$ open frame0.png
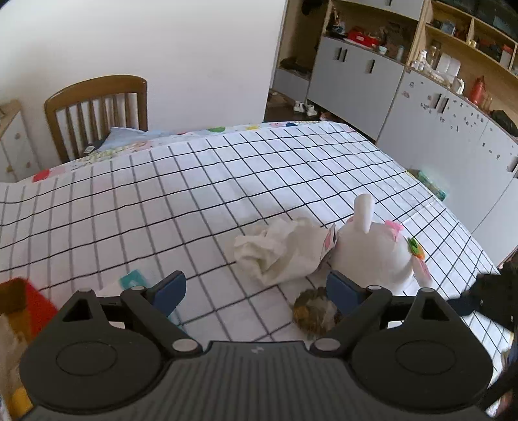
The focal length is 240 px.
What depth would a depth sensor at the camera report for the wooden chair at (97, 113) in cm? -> 78.4
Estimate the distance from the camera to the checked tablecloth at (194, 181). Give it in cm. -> 37.1
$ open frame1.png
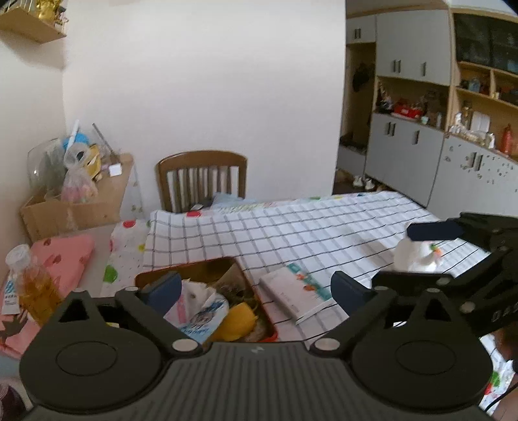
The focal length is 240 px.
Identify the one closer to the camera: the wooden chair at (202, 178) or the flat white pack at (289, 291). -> flat white pack
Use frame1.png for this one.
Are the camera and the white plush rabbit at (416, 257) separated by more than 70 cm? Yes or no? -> no
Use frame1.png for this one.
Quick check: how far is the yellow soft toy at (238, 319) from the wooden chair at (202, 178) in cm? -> 103.5
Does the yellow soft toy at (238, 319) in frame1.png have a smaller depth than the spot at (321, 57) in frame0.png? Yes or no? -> yes
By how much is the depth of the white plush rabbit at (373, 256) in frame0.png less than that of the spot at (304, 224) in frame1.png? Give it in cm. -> 41.1
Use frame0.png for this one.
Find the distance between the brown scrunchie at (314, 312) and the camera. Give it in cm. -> 22.9
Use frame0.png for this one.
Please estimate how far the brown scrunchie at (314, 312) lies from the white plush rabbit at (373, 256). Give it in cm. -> 8.4
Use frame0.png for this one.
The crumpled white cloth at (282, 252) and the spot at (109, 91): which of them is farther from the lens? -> spot at (109, 91)
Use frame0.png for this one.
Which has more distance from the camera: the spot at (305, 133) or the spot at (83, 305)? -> spot at (305, 133)
